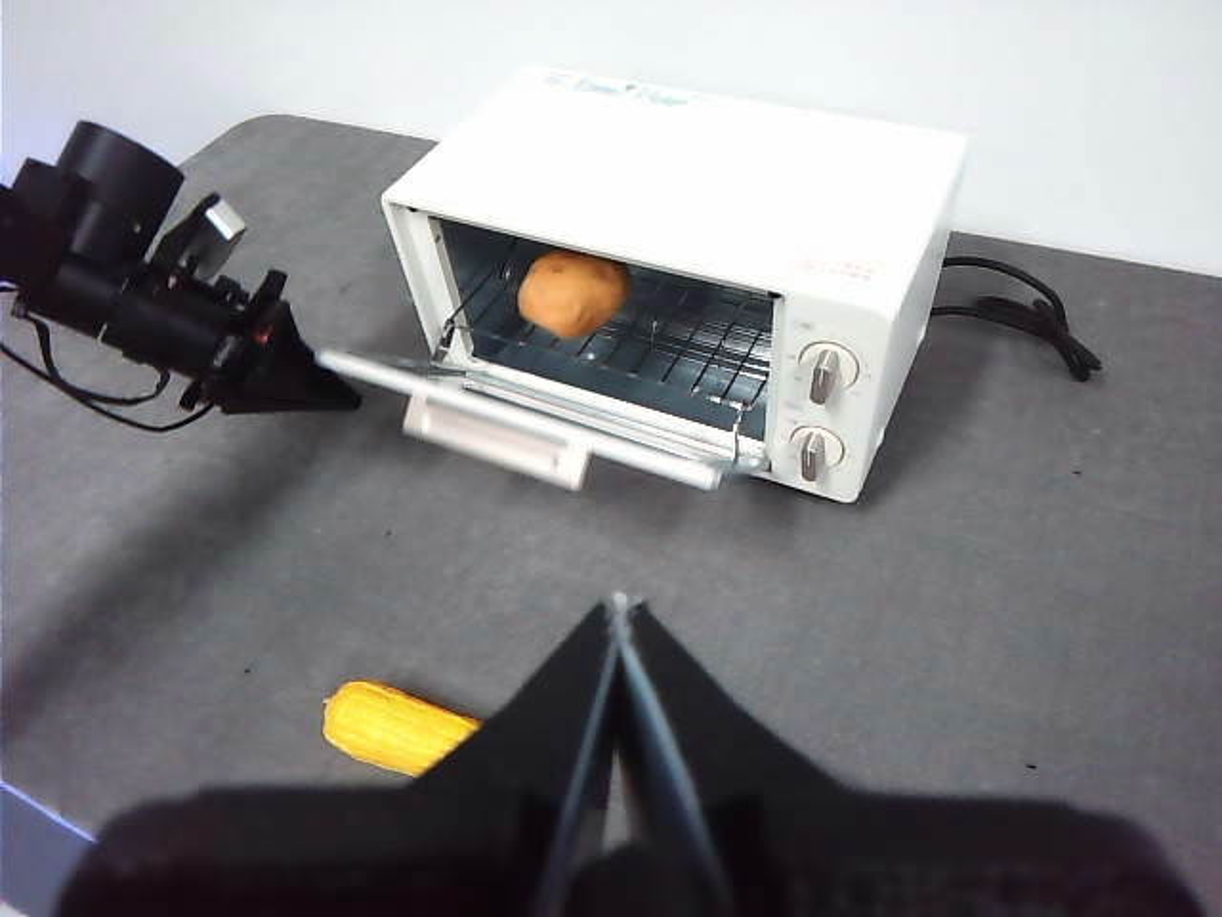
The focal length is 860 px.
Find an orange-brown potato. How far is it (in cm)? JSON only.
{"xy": [569, 295], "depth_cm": 58.7}
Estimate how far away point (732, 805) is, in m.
0.066
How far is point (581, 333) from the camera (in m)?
0.611
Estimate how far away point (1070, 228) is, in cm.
82.6
